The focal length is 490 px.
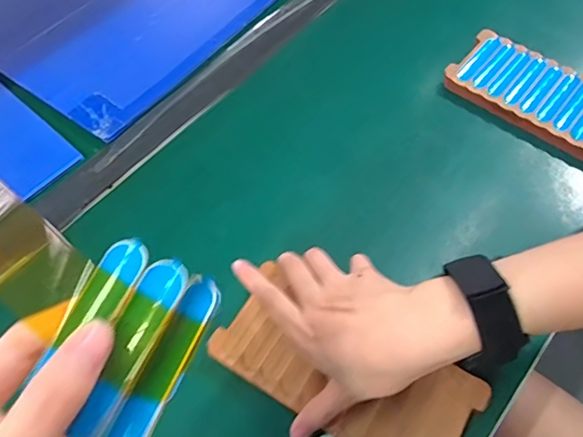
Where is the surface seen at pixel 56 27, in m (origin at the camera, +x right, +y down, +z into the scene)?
(-0.264, -0.218, 0.576)

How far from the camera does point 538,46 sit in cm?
45.9

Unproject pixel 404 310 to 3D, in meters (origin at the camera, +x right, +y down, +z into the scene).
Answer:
(0.060, 0.048, 0.255)

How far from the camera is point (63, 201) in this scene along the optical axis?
439 mm

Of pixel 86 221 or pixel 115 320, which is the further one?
pixel 86 221

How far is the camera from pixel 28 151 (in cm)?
47.8

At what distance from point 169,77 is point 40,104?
0.129 m

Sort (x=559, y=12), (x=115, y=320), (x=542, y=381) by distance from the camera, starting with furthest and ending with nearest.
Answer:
(x=542, y=381), (x=559, y=12), (x=115, y=320)

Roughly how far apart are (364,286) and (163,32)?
389 mm

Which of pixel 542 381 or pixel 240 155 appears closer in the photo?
pixel 240 155

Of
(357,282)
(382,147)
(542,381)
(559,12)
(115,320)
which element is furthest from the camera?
(542,381)

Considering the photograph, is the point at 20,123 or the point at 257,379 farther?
the point at 20,123

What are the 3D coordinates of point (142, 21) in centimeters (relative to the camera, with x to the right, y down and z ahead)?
(-16.3, -22.0, 55.2)

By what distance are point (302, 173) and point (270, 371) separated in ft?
0.542

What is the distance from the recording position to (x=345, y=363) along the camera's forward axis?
0.271 m

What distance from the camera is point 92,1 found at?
1.944 feet

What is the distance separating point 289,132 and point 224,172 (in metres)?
0.068

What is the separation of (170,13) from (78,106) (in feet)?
0.495

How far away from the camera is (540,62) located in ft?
1.364

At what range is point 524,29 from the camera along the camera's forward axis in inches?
18.41

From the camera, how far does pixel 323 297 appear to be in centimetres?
30.5

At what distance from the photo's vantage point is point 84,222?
0.426m

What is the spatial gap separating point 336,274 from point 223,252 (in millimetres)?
115
